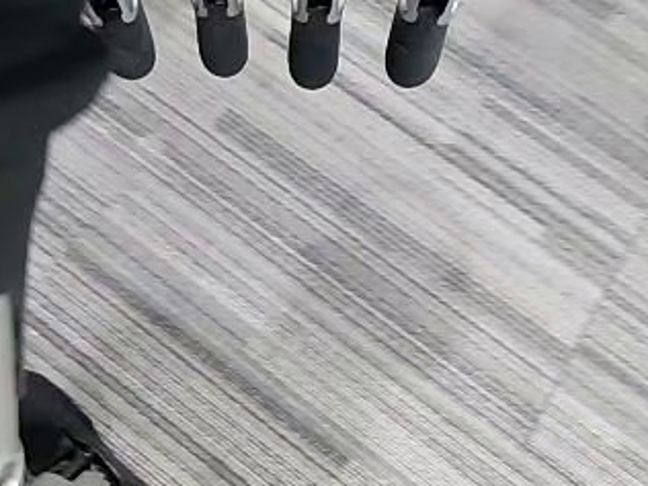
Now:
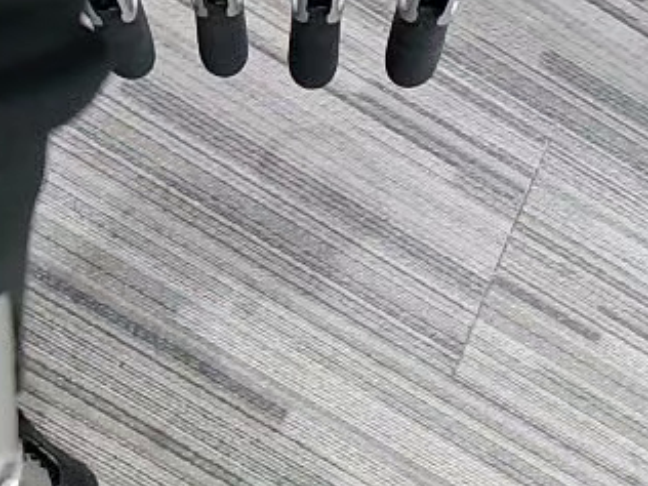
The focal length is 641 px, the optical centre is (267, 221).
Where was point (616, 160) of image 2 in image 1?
out of view
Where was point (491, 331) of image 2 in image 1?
[571, 402]
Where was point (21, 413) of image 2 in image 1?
[91, 424]
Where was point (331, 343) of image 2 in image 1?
[398, 394]
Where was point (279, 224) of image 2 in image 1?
[356, 268]
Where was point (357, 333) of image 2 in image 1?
[427, 387]
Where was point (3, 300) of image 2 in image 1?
on the gripper
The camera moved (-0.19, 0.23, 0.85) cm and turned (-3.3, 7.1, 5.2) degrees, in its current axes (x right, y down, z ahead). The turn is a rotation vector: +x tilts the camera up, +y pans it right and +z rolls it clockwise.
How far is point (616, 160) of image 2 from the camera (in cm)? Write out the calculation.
In image 1: out of view, so can't triangulate
Depth ~ 68.8 cm
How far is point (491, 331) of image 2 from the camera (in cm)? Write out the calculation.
In image 1: (571, 402)
Lens distortion: small
With the camera's turn undone = (571, 402) rotated by (3.3, -7.1, -5.2) degrees = (488, 332)
Shift in x = 488 - 491 = -3 px, too small to triangulate
Depth ~ 60.9 cm
